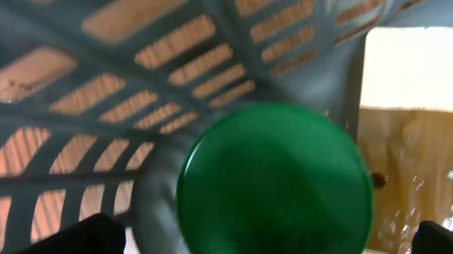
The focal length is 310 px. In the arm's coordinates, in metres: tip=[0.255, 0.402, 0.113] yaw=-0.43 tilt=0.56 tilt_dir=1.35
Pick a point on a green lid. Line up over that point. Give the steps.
Green lid: pixel (276, 185)
Going straight down, the gripper lands at: (265, 228)
Error right in the picture ≈ 0.004 m
Error up in the picture ≈ 0.015 m
Picture right, in the arm's axes = (cos(yaw), sin(yaw)) = (cos(-0.43), sin(-0.43)) = (0.909, -0.417)
Picture up, in the arm's axes = (-sin(yaw), cos(yaw)) = (0.417, 0.909)
Move = error right × picture right + error up × picture up = 0.004 × (0.909, -0.417) + 0.015 × (0.417, 0.909) = (0.010, 0.012) m
Target = tip + move = (0.255, 0.402) + (0.010, 0.012) = (0.265, 0.414) m
Distance to move = √(0.010² + 0.012²) = 0.016 m
Lined up before the move (within 0.02 m)? 0.016 < 0.02, so yes
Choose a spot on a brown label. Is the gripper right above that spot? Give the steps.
Brown label: pixel (441, 152)
Going straight down, the gripper lands at: (265, 228)
Error right in the picture ≈ 0.074 m
Error up in the picture ≈ 0.026 m
Picture right, in the arm's axes = (cos(yaw), sin(yaw)) = (cos(-0.43), sin(-0.43)) = (0.909, -0.417)
Picture up, in the arm's axes = (-sin(yaw), cos(yaw)) = (0.417, 0.909)
Move = error right × picture right + error up × picture up = 0.074 × (0.909, -0.417) + 0.026 × (0.417, 0.909) = (0.078, -0.007) m
Target = tip + move = (0.255, 0.402) + (0.078, -0.007) = (0.333, 0.395) m
Distance to move = √(0.078² + (-0.007)²) = 0.078 m
Lined up (within 0.02 m)? 0.078 ≥ 0.02, so no
